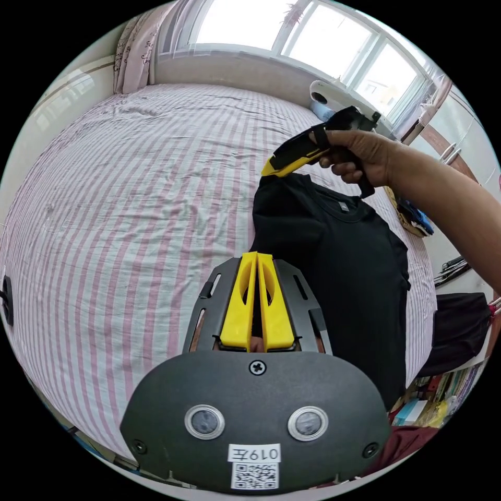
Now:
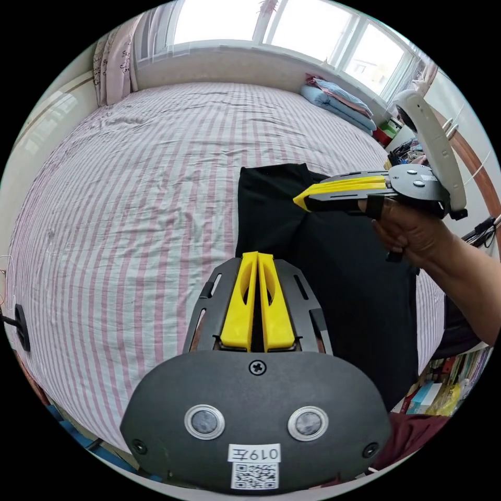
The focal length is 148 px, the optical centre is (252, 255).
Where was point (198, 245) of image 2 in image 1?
[200, 238]
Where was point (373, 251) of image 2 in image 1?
[367, 262]
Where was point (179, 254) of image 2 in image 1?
[180, 245]
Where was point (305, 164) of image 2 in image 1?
[308, 175]
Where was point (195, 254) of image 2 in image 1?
[197, 246]
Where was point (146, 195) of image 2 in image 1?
[153, 184]
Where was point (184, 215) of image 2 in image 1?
[189, 208]
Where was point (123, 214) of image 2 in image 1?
[128, 199]
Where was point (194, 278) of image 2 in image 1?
[193, 270]
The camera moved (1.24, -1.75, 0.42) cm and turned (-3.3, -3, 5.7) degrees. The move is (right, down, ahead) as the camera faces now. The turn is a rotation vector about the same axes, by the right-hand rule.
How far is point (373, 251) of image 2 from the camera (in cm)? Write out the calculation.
In image 1: (367, 262)
Lens distortion: too large to triangulate
Depth ≈ 27.8 cm
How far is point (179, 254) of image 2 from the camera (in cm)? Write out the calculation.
In image 1: (180, 245)
Lens distortion: too large to triangulate
Depth ≈ 21.8 cm
